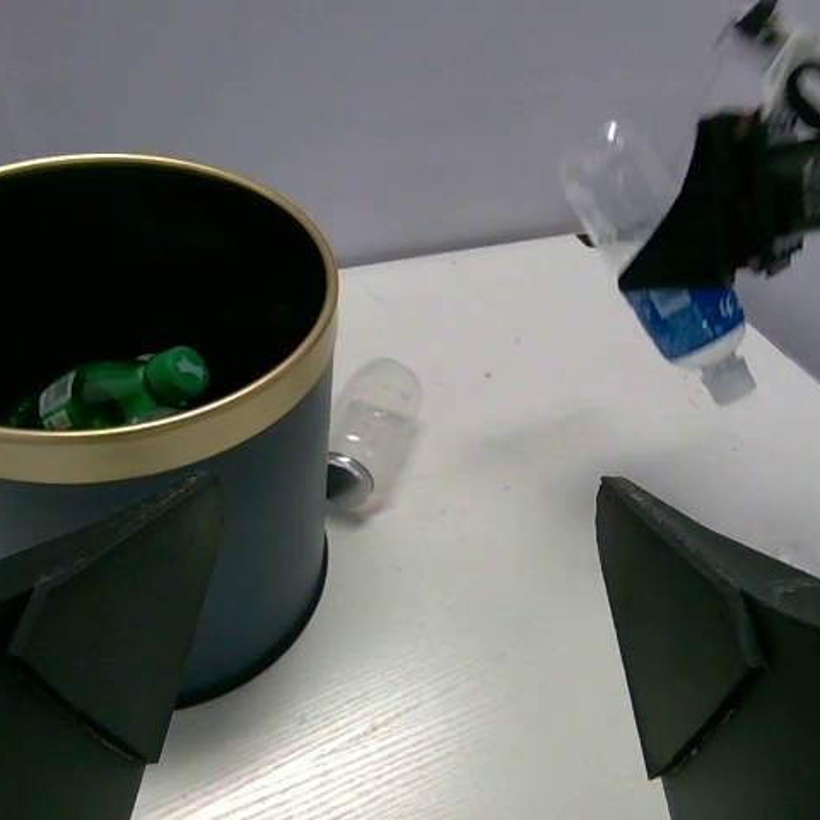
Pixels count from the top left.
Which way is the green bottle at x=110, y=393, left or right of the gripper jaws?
Left
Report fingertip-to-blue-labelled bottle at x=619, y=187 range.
~0.374 metres
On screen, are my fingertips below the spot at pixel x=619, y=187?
Yes
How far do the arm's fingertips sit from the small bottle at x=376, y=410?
~0.416 metres
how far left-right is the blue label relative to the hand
0.176 metres to the right
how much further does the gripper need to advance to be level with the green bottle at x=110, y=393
~0.168 metres
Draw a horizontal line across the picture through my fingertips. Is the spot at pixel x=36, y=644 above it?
No
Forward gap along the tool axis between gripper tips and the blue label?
~0.255 metres
